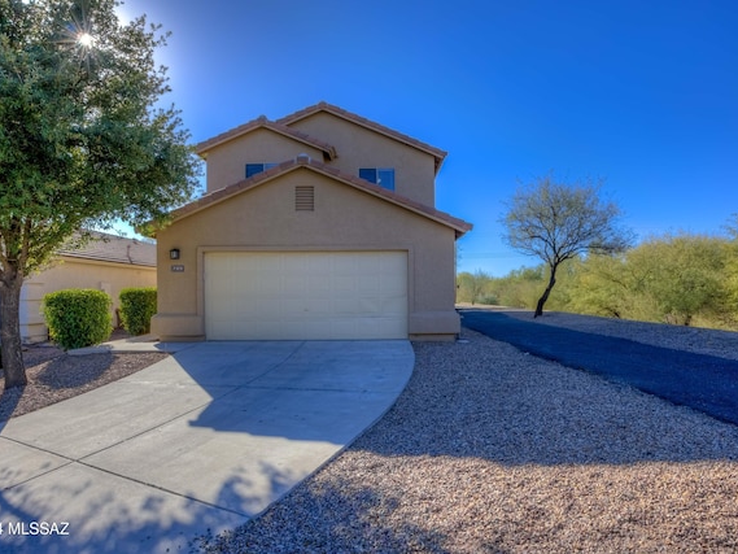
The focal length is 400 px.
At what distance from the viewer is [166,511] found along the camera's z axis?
129 inches

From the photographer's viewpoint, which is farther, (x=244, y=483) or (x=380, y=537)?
(x=244, y=483)

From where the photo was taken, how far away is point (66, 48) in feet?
21.8

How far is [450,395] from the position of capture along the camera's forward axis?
6.16 metres

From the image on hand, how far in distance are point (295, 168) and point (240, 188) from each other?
4.94ft

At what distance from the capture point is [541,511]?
10.0ft

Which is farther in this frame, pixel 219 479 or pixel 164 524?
pixel 219 479

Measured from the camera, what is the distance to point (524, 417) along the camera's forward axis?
16.8 feet

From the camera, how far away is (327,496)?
3451 millimetres

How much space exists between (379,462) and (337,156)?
12.9 m

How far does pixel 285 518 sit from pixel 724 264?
82.7ft

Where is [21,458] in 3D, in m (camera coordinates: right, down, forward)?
(-3.76, 1.96, 4.34)

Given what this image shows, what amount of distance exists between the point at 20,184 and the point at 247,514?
549cm

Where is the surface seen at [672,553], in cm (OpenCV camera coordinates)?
(196, 178, 256)

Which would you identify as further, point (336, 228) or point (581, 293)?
point (581, 293)

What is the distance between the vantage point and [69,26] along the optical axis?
669 centimetres

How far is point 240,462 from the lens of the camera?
13.5ft

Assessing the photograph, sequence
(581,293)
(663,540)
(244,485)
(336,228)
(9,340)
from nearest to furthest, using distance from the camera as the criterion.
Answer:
(663,540) → (244,485) → (9,340) → (336,228) → (581,293)

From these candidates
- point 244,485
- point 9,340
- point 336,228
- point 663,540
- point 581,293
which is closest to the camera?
point 663,540

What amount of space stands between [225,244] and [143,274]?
988cm

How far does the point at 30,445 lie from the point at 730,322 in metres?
27.0

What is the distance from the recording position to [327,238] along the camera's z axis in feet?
34.2

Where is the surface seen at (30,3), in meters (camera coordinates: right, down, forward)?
(-5.49, -4.44, 6.49)
